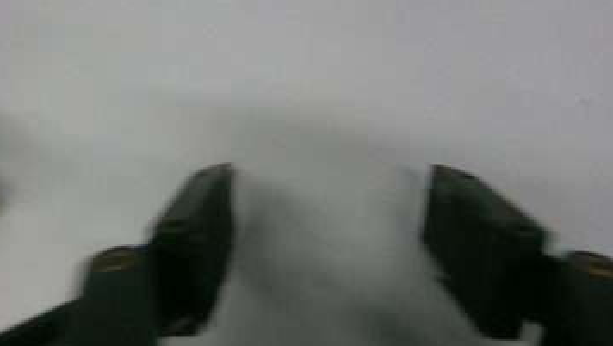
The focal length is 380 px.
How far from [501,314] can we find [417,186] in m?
0.05

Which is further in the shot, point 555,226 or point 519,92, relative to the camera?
point 519,92

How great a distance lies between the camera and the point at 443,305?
0.10 metres

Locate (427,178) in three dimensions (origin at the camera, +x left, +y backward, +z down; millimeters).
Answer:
(-38, -119, 2)

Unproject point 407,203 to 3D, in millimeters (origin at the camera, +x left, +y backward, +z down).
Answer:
(-31, -115, 9)

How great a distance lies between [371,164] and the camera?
4.77 inches

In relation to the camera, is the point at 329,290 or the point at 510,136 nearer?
the point at 329,290

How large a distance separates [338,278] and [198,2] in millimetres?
123

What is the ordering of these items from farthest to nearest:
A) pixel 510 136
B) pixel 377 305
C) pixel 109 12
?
pixel 109 12, pixel 510 136, pixel 377 305

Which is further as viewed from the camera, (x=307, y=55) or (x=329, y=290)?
(x=307, y=55)

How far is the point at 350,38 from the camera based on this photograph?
14.5 cm

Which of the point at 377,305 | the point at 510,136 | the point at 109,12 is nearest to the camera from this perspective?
the point at 377,305

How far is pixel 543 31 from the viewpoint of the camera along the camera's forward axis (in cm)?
14.8

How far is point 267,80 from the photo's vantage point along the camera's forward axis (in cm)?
13.6

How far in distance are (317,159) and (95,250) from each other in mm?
73

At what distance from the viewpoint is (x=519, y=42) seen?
0.14m

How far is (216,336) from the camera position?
0.322 feet

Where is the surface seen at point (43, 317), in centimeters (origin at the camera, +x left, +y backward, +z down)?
(4.3, -5.9, 2.4)

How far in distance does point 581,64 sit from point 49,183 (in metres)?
0.19

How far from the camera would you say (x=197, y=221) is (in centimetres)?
6.9

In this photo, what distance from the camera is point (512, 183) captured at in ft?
0.39

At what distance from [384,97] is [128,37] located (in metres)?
0.10

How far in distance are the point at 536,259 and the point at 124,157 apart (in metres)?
0.12
